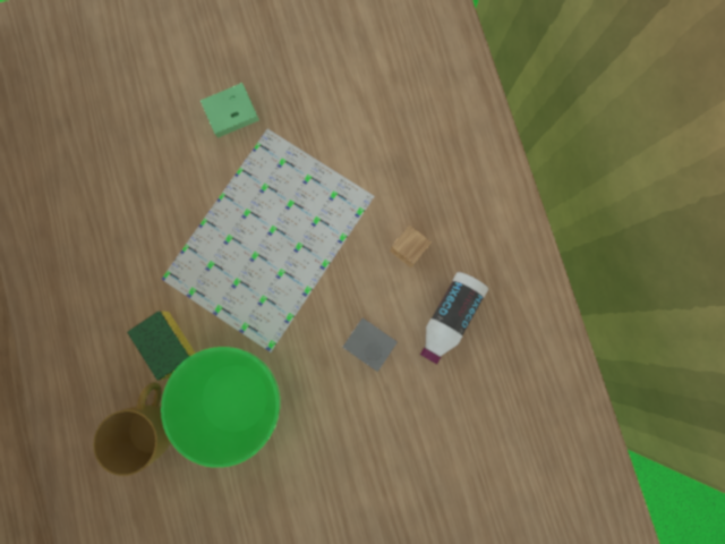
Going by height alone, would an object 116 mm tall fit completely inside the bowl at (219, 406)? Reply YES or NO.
NO.

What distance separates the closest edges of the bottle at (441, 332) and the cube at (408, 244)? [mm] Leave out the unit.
59

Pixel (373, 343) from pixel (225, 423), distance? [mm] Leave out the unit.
253

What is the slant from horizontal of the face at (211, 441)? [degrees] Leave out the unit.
62

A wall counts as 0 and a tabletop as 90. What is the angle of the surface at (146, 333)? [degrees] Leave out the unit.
90

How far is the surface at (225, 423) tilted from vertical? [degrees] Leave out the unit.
89

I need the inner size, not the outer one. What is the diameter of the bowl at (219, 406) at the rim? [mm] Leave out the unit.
153

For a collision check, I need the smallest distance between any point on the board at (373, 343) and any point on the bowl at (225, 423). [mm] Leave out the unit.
111

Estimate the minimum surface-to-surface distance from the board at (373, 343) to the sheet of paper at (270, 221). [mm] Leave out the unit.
89

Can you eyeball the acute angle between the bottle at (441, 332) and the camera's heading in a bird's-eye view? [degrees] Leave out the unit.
31

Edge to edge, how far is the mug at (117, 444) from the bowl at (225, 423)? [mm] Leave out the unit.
8

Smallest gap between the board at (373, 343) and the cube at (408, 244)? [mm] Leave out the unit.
108

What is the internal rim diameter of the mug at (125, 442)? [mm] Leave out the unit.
81

